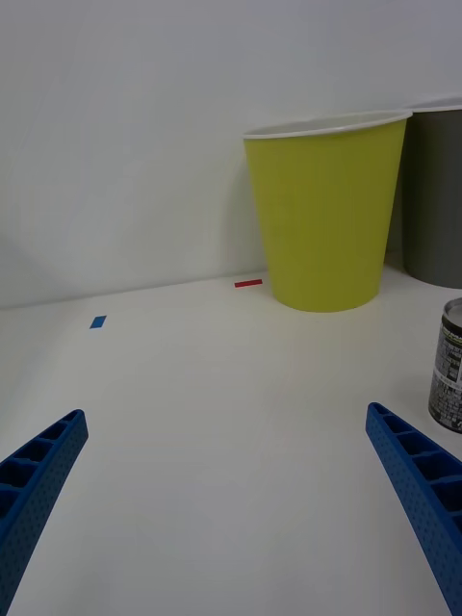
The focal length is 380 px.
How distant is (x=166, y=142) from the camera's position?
562 mm

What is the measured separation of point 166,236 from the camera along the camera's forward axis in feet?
2.072

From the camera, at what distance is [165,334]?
526 mm

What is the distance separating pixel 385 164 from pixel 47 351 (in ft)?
1.635

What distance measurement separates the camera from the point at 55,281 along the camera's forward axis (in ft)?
2.185

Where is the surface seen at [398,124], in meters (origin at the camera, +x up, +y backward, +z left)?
(0.198, -0.401, -0.181)

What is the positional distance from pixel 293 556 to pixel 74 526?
0.163 metres

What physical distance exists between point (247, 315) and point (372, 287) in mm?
176

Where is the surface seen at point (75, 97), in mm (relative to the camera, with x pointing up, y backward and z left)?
(300, -530, 218)

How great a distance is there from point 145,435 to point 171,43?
499 mm

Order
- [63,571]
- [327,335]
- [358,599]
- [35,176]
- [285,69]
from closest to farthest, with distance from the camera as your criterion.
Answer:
[358,599] → [63,571] → [327,335] → [285,69] → [35,176]

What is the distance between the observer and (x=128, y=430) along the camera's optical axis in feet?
1.211

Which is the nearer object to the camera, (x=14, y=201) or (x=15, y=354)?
(x=15, y=354)

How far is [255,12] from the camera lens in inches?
19.37

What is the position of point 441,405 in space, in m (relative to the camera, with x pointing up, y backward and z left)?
(-0.079, -0.310, -0.175)

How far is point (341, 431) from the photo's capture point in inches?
12.93

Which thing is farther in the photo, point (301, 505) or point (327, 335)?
point (327, 335)

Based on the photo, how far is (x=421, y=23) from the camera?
1.662ft

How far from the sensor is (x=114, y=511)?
0.943 feet

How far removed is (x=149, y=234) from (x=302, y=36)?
35.9 centimetres

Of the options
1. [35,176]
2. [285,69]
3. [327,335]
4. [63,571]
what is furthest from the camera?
[35,176]

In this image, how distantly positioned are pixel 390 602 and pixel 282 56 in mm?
598

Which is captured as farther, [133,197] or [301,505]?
[133,197]
